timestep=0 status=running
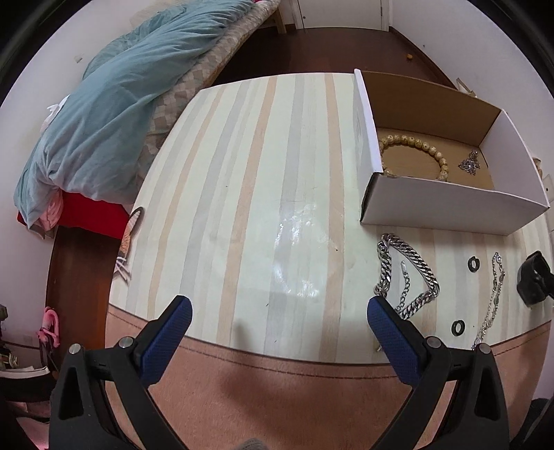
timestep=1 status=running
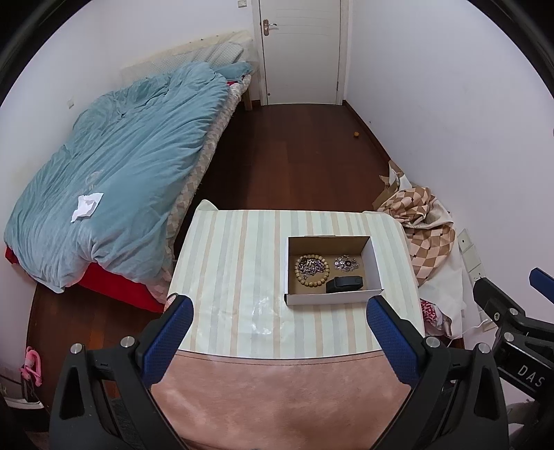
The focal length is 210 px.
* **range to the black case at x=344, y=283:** 14.9 inches
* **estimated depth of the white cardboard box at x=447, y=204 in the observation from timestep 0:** 4.2 inches
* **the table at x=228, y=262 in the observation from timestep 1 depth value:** 18.6 inches
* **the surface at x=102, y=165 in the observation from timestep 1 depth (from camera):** 23.5 inches
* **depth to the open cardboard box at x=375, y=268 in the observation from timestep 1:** 15.1 inches
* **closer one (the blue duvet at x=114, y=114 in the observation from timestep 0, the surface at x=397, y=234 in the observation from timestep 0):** the surface at x=397, y=234 in the observation from timestep 0
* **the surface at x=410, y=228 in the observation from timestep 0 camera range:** 6.0 inches
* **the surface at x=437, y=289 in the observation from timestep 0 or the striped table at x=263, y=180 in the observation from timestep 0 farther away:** the striped table at x=263, y=180 in the observation from timestep 0
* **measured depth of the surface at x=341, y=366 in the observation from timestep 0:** 5.1 inches
